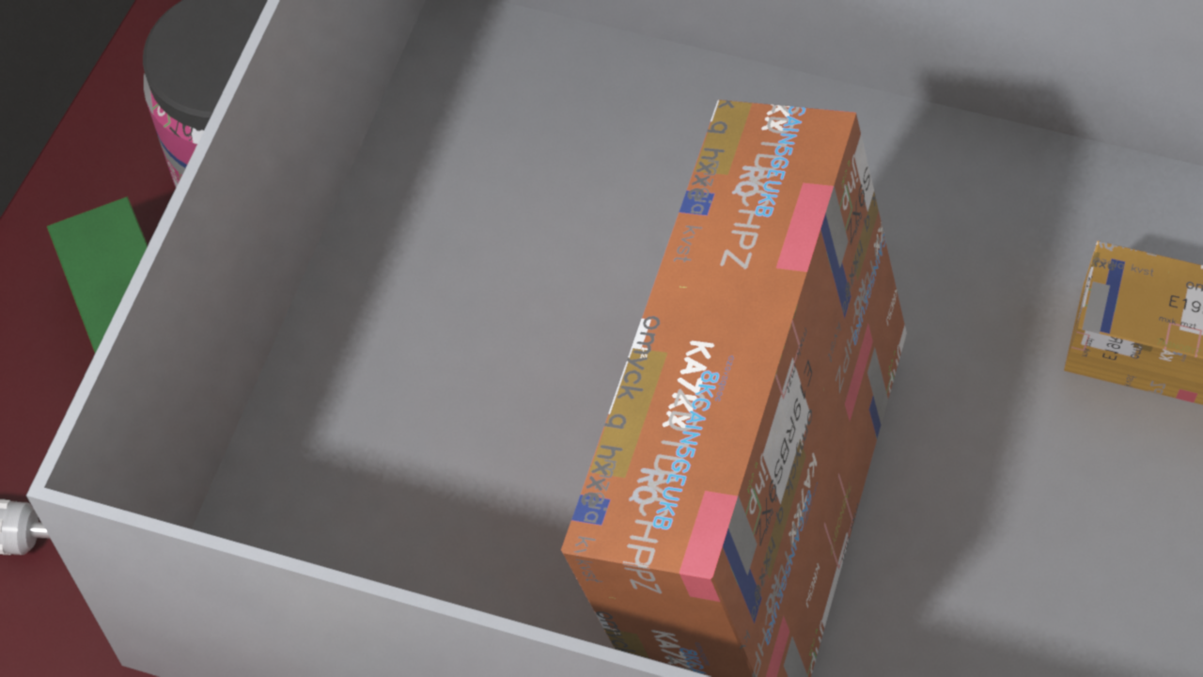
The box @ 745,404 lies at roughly 32.4 inches from the camera.
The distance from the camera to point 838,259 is 35.1 inches.
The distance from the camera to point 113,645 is 37.0 inches.
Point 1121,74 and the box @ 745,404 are 12.8 inches apart.
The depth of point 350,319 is 41.1 inches.
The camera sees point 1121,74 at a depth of 40.9 inches.
